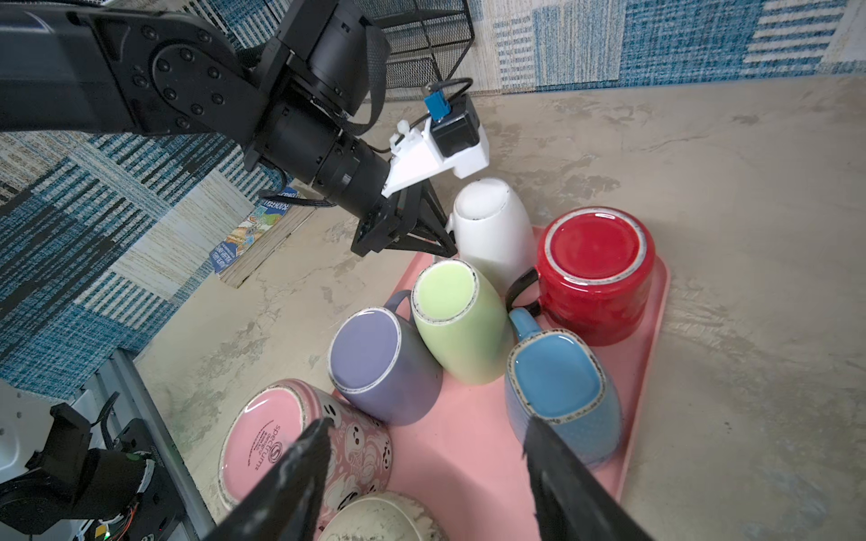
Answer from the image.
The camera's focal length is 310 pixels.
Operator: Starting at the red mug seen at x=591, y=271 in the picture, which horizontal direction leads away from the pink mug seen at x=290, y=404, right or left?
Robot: right
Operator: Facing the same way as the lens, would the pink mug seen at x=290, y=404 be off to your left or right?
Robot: left
